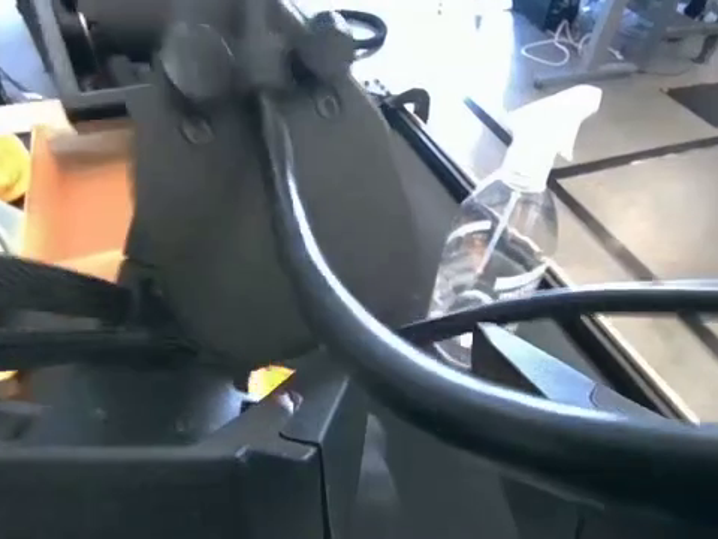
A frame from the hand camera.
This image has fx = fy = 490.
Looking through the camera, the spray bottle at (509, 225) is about 36 centimetres away.
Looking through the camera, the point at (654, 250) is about 182 centimetres away.
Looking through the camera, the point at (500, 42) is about 308 centimetres away.
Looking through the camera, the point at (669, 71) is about 284 centimetres away.
